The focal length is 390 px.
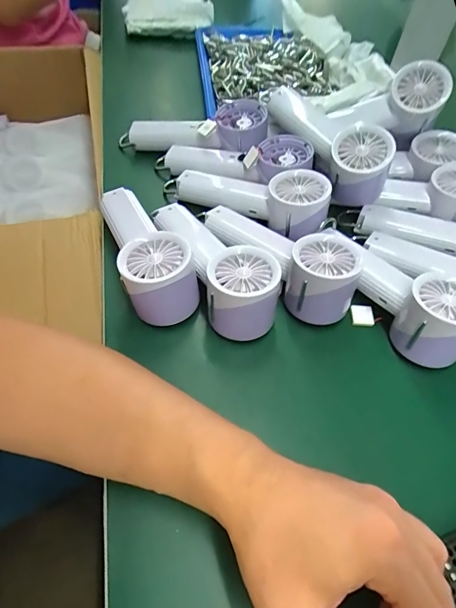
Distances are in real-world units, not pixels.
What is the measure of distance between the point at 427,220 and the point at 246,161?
0.212 metres

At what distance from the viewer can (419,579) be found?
0.195m

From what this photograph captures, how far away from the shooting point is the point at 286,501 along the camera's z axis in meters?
0.210

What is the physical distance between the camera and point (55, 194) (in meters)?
0.657

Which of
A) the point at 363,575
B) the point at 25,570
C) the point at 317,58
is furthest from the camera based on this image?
the point at 317,58

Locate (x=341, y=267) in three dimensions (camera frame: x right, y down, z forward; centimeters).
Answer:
(10.0, -3.2, 34.2)

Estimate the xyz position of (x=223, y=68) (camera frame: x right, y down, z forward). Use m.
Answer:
(-0.007, -0.365, 0.602)

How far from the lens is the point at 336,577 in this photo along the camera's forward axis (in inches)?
7.35

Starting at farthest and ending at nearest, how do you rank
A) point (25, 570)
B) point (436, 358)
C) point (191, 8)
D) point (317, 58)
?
point (191, 8) → point (317, 58) → point (25, 570) → point (436, 358)

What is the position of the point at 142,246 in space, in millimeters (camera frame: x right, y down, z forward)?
(-76, -51, 344)

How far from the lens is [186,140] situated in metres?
0.502

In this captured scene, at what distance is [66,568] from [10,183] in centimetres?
60.3

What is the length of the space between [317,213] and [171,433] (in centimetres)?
25.8

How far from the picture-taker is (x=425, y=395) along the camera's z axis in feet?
1.119

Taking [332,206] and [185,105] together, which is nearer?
[332,206]

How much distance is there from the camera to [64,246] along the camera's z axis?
0.470 meters

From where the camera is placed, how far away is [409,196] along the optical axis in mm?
445

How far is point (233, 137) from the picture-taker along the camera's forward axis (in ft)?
1.537

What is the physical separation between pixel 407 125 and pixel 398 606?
1.550ft

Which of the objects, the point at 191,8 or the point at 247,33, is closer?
the point at 247,33

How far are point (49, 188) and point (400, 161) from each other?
0.544 meters

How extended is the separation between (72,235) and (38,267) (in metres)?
0.060
